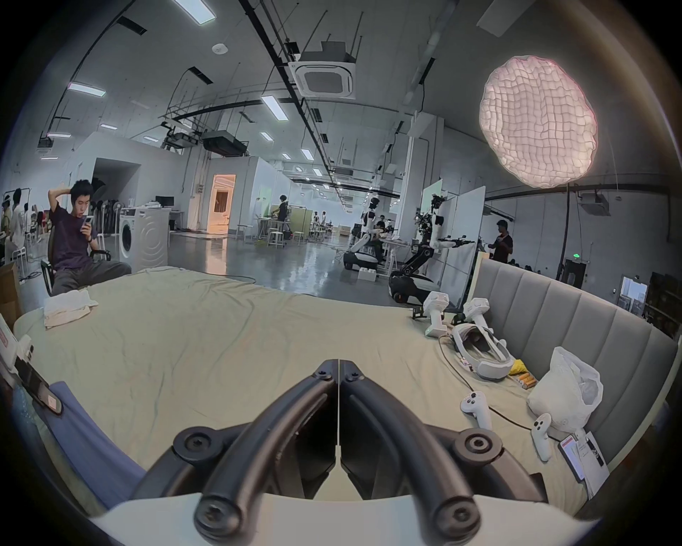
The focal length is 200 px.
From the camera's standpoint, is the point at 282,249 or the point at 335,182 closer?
the point at 282,249

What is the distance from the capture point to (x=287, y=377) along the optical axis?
1.437 ft

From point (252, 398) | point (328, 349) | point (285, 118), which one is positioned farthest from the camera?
point (285, 118)

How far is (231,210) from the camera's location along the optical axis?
629.9cm

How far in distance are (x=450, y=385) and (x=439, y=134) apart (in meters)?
7.028

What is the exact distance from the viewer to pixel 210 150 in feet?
17.085

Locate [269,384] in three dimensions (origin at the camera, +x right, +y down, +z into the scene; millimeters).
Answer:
(-165, 255, 403)

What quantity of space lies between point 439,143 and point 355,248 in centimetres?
459.4

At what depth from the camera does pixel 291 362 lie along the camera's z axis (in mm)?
498

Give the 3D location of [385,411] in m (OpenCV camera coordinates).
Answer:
(0.016, 0.051, 0.063)

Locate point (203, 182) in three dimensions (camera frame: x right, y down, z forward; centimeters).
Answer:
(-510.2, -336.6, 583.5)

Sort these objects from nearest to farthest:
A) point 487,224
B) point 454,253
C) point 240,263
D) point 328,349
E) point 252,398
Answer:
1. point 252,398
2. point 328,349
3. point 454,253
4. point 240,263
5. point 487,224

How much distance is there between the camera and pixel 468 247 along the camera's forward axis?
8.026 feet

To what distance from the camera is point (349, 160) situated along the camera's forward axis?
7.167 m

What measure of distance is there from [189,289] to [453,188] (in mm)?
7864

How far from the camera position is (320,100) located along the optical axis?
190.80 inches

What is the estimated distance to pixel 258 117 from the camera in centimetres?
510.7

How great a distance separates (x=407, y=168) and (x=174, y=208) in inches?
316.18

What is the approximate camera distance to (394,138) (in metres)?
5.741

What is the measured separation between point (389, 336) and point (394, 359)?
153mm

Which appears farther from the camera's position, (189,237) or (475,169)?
(475,169)

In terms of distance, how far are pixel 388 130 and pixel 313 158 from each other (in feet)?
9.740

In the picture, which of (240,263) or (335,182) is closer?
(240,263)
